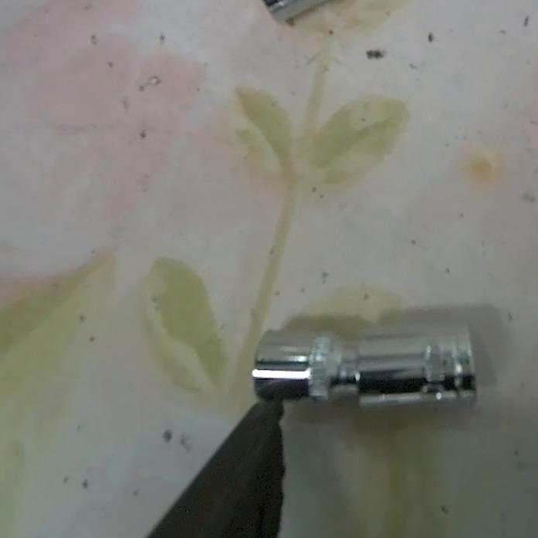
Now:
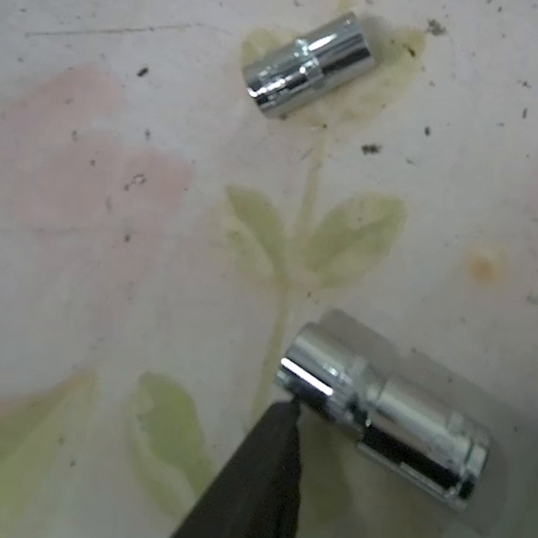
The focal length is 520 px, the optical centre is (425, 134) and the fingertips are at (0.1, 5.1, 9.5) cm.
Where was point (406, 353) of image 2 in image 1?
[404, 246]
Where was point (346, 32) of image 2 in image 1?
out of view
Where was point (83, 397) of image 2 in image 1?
[102, 279]
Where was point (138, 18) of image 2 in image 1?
out of view
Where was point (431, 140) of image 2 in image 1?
[434, 45]
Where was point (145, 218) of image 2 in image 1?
[159, 116]
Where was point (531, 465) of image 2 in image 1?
[524, 353]
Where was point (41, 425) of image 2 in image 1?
[63, 303]
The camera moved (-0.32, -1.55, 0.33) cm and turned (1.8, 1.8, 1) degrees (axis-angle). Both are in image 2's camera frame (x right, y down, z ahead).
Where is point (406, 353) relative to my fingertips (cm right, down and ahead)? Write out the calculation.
Match in image 1: (404, 246)
Lens distortion: small
Without the rotation = (404, 246) rotated by (-1.8, -1.8, -1) degrees = (390, 264)
Parallax in y = 264 - 353 = -89 px
Pixels from centre = 264 - 134 = 130 px
Depth = (focal length * move down - pixels from centre * move ahead) / parallax = (520 * (-1.55) - 130 * 0.33) / (-89) = (-806 - 42.9) / (-89) = -848.9 / (-89) = 9.5 cm
Right of the camera ~ -0.3 cm
Down from the camera ~ 3.8 cm
From the fingertips = (right, down, depth) - fingertips = (-0.3, 3.8, 9.5) - (0.1, 5.1, 9.5) = (-0.4, -1.3, 0.0) cm
Between the fingers? maybe
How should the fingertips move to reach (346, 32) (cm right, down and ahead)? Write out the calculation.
Match in image 1: out of view, so can't triangulate
Depth ~ 10.6 cm
Right of the camera ~ -1.6 cm
Down from the camera ~ -1.9 cm
From the fingertips = (right, down, depth) - fingertips = (-1.6, -1.9, 10.6) - (0.1, 5.1, 9.5) = (-1.7, -7.0, 1.1) cm
Between the fingers? no
